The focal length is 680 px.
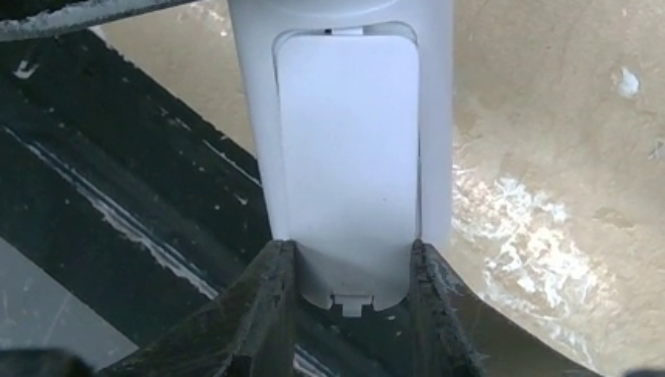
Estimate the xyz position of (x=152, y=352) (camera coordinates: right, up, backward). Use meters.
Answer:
(-0.022, -0.020, -0.087)

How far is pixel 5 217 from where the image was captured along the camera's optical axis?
308 mm

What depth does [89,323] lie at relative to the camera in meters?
0.32

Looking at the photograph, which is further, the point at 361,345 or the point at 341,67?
the point at 361,345

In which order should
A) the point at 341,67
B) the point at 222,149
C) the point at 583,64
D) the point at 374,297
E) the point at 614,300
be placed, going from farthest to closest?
the point at 222,149 → the point at 614,300 → the point at 583,64 → the point at 374,297 → the point at 341,67

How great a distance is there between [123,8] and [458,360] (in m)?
0.07

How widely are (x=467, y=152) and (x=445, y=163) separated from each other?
10.6cm

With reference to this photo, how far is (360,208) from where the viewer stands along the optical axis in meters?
0.14

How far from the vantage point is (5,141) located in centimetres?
29.6

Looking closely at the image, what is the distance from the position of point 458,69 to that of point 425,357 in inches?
5.91

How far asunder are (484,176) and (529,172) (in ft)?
0.05

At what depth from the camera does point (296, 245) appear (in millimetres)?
149

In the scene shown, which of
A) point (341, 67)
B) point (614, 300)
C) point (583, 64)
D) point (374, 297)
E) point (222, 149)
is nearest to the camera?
point (341, 67)

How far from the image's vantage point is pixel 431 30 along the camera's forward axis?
0.13 m

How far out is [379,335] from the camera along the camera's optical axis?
0.28 meters

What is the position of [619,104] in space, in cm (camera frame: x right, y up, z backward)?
(9.9, 2.9, -22.6)

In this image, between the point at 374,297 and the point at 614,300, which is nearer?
the point at 374,297

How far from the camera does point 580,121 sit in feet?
0.76

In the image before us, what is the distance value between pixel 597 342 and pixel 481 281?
0.163 feet

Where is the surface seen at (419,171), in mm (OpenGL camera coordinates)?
(18, 4, -140)

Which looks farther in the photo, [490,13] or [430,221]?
[490,13]

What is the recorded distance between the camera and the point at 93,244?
0.30 m

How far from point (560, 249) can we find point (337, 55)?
155mm
